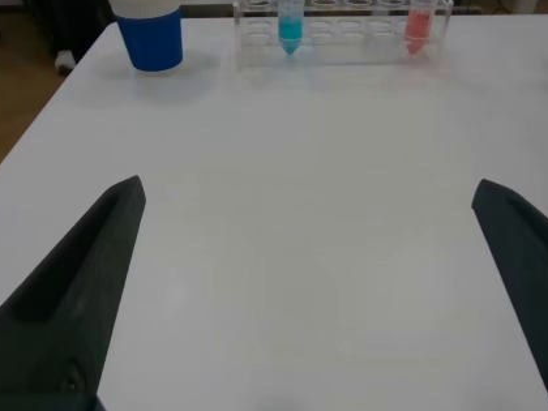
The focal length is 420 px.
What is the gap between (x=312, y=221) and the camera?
0.313 meters

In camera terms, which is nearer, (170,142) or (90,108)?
(170,142)

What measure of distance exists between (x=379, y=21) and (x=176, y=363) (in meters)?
0.443

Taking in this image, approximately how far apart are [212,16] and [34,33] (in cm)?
120.1

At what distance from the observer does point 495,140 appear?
0.386m

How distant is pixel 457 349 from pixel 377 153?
0.614ft

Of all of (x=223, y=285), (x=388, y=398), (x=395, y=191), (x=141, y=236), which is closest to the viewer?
(x=388, y=398)

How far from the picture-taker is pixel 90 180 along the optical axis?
350mm

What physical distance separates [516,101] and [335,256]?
29.6 centimetres

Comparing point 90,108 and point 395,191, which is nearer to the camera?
point 395,191

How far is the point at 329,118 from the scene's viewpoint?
0.417 m

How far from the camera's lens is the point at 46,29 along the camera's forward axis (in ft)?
6.956

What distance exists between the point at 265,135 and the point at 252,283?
6.67 inches

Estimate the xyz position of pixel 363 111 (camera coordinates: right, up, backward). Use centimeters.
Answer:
(9.0, 9.5, -42.5)

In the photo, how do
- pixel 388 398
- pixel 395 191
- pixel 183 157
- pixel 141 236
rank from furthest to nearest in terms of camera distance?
1. pixel 183 157
2. pixel 395 191
3. pixel 141 236
4. pixel 388 398

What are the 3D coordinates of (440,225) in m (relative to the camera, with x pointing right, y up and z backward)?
(0.123, -0.015, -0.310)

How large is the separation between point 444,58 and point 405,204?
0.923ft

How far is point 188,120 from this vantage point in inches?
16.33

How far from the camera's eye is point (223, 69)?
19.41 inches

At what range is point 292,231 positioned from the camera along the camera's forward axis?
30.7cm

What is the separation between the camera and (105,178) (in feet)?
1.158

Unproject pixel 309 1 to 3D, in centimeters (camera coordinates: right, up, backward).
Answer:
(4.1, 22.9, -47.5)

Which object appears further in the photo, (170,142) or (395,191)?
(170,142)
